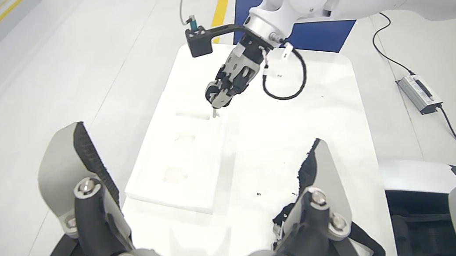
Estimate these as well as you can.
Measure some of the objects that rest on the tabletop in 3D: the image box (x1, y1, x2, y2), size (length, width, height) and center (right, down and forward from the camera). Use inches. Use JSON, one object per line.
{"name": "white foam tray", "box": [125, 100, 225, 213], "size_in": [11.0, 7.8, 1.5], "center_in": [-4.5, 2.2, 20.6]}

